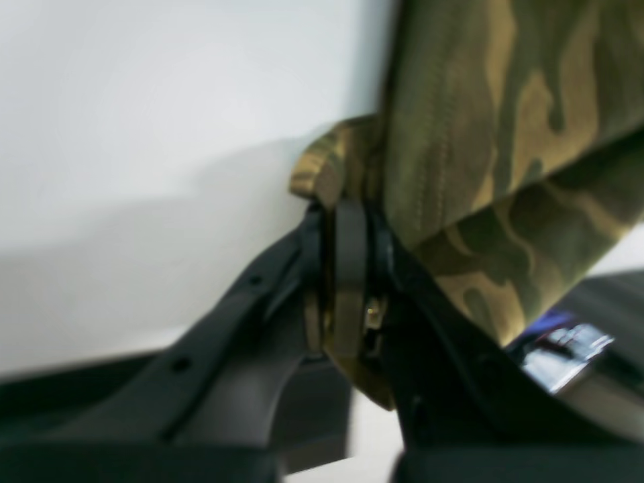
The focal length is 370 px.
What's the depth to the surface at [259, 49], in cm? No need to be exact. 10 centimeters.
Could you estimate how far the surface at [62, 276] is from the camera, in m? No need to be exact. 0.11 meters.
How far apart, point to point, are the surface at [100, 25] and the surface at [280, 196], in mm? 61 millimeters.
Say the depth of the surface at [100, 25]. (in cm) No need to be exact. 9 centimeters.
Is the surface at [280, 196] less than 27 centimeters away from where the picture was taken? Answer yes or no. Yes.
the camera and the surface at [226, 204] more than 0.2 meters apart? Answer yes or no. No.
